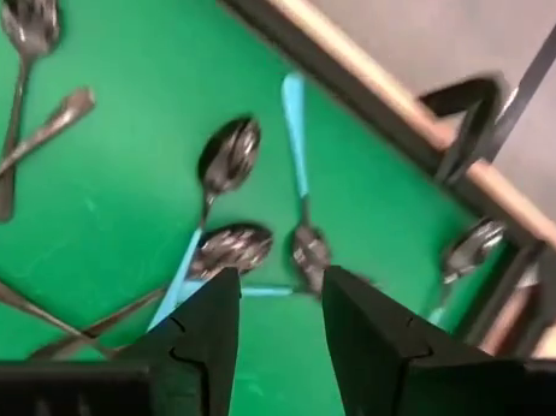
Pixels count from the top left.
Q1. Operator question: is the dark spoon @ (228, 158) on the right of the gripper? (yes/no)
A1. No

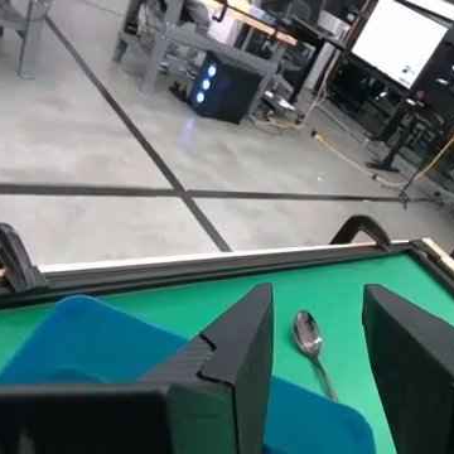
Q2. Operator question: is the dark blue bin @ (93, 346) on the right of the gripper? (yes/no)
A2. No

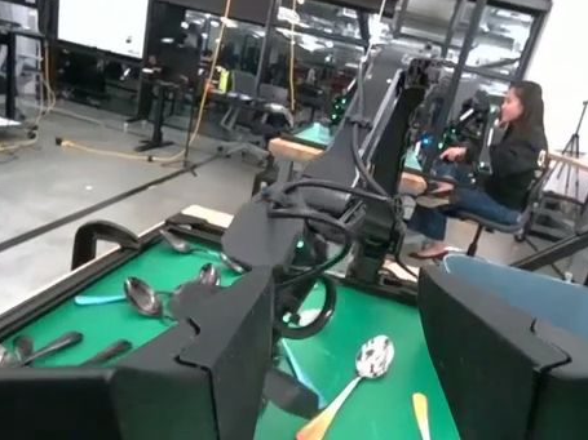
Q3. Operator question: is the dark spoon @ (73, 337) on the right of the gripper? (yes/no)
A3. No

